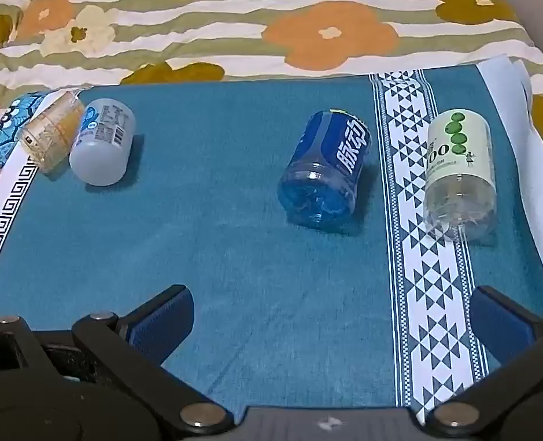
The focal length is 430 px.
Q1. Where along the depth axis is point 160,248, counting from the camera? Roughly is fine.
A1. around 15 inches

Q2. Pick the farther one: point 333,386 or point 316,151.
A2. point 316,151

Q3. Tell me whether point 531,129 is closer to the camera than point 403,36. Answer yes or no.
A3. yes

Q4. Which one is more in the foreground, point 161,34 or point 426,37?
A4. point 426,37

Q5. Taking depth into account, what's the distance between point 161,34 and point 531,129? Roughly is fine.
A5. around 35 inches

